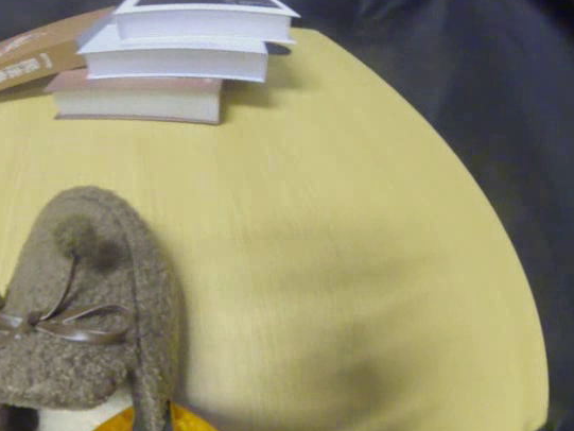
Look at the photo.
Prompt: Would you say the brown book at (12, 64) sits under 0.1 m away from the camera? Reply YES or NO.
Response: NO

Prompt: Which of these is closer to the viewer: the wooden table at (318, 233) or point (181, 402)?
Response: Point (181, 402)

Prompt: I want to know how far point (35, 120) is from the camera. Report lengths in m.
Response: 0.273 m

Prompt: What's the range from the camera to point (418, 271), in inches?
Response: 10.0 in

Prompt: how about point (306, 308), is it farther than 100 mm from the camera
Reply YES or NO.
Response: YES

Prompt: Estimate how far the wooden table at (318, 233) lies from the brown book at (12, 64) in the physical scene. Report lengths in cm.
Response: 36.0 cm

